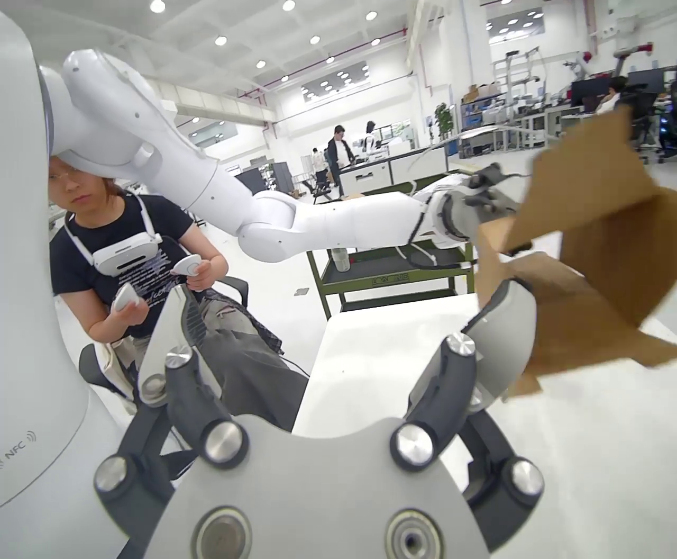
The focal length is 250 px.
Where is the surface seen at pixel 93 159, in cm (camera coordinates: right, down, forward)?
(-29.3, -14.3, 30.6)

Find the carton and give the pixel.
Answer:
(597, 254)

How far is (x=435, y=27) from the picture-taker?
16.407 feet

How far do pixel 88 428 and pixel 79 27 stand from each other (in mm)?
5773

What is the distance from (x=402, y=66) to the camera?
5478 mm

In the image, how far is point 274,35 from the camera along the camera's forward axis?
474.6 centimetres

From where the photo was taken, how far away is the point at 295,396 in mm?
645

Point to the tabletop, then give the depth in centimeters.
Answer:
(397, 344), 49.9 centimeters

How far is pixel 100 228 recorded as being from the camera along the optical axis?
2.160 ft

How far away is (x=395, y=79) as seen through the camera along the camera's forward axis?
557.1 centimetres

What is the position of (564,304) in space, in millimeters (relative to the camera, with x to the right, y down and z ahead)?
(127, 17, 125)

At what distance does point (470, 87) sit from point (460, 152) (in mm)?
1211

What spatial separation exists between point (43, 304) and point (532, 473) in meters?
0.372

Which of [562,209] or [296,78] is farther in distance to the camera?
[296,78]

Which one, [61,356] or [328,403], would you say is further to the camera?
[328,403]

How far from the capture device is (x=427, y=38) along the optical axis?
203.39 inches

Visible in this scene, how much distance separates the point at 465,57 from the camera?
456.6 cm

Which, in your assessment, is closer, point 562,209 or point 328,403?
point 562,209

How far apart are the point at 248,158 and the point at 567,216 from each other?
6660mm
